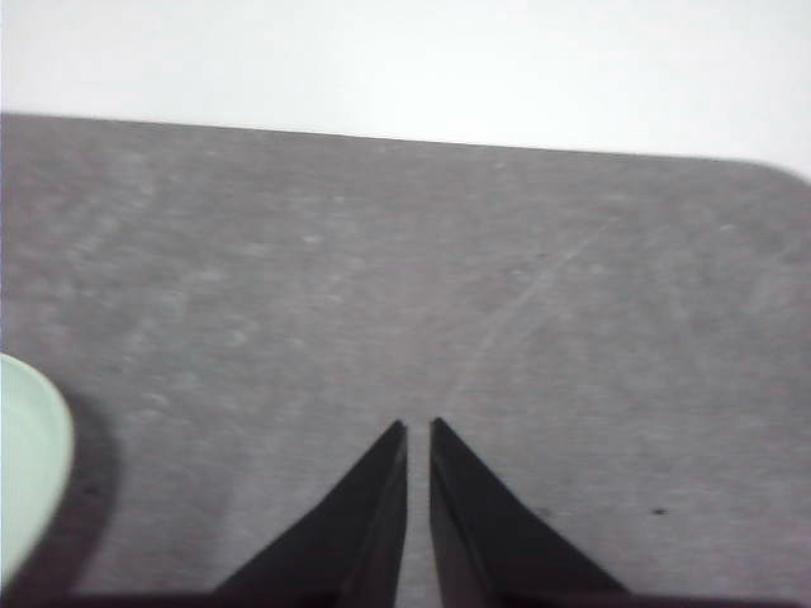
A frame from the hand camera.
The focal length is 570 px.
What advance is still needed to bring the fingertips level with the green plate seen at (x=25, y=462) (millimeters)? Close to 103 millimeters.
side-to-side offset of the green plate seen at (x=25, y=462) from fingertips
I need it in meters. 0.170 meters to the left, approximately.
